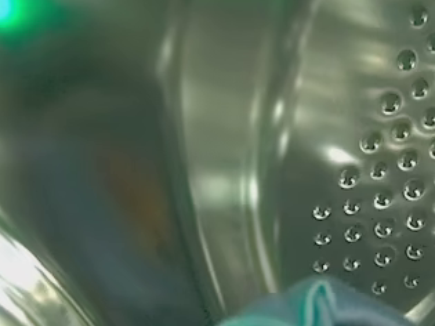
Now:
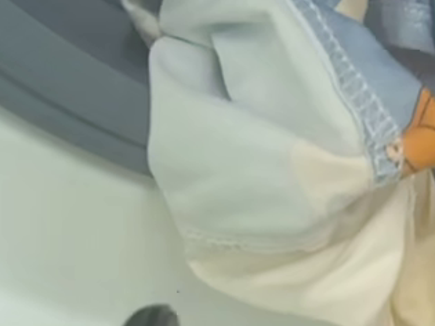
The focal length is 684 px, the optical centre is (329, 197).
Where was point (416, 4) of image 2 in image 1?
out of view
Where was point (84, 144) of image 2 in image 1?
out of view
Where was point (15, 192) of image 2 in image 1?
out of view
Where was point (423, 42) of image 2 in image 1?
out of view
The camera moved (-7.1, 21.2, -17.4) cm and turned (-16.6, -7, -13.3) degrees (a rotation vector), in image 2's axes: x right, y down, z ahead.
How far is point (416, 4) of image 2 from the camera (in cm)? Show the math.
Match in image 1: out of view, so can't triangulate
Depth by eye ≈ 20.0 cm
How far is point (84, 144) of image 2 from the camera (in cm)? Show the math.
Match in image 1: out of view, so can't triangulate
Depth by eye ≈ 19.3 cm
